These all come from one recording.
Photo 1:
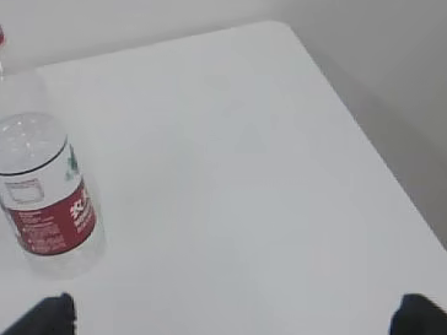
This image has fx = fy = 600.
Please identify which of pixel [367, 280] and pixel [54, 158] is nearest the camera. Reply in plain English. Between pixel [367, 280] and pixel [54, 158], the one more in the foreground is pixel [54, 158].
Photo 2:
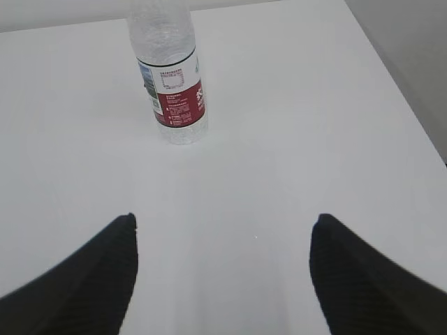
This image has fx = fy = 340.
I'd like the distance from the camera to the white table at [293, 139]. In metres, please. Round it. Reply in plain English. The white table at [293, 139] sits 0.43 meters from the camera.
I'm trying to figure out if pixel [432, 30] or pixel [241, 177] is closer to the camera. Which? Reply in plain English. In the depth comparison of pixel [432, 30] and pixel [241, 177], the closer one is pixel [241, 177].
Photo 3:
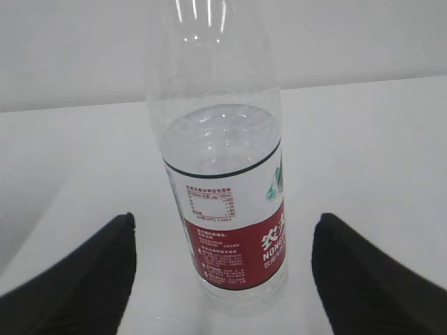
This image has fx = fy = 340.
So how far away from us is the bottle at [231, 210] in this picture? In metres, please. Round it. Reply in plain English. From where the picture was taken, the bottle at [231, 210] is about 0.17 meters away.
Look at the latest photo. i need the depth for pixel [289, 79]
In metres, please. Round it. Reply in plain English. The picture puts pixel [289, 79] at a depth of 0.47 meters.
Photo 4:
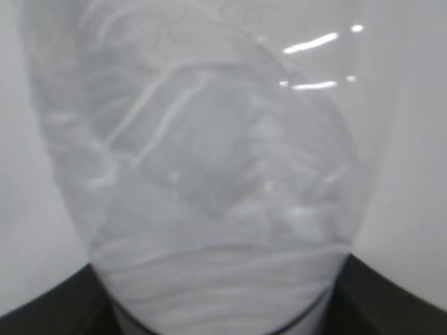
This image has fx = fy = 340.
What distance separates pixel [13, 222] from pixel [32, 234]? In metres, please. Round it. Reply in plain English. In the real scene, pixel [13, 222] and pixel [32, 234] are separated by 0.02 meters, point to point.
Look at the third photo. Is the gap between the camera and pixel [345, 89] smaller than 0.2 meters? no
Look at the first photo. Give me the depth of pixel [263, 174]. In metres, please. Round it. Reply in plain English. Pixel [263, 174] lies at roughly 0.56 meters from the camera.
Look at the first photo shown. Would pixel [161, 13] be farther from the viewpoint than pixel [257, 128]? yes
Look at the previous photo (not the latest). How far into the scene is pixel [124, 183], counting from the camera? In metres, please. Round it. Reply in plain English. From where the picture was taken, pixel [124, 183] is about 0.36 meters away.
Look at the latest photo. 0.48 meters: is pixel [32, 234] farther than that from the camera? no
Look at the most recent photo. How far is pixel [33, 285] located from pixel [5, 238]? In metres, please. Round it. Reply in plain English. From pixel [33, 285] to pixel [5, 238] it is 0.04 meters.
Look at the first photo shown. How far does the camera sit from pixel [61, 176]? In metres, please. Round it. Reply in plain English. Pixel [61, 176] is at a depth of 0.42 meters.
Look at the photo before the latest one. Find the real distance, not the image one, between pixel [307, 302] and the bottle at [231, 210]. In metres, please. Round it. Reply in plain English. The segment joining pixel [307, 302] and the bottle at [231, 210] has a length of 0.11 meters.
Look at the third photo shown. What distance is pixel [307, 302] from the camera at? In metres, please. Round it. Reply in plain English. From the lens, pixel [307, 302] is about 0.23 meters away.
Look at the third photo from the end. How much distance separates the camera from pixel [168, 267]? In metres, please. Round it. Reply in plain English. Seen from the camera, pixel [168, 267] lies at a depth of 0.34 meters.
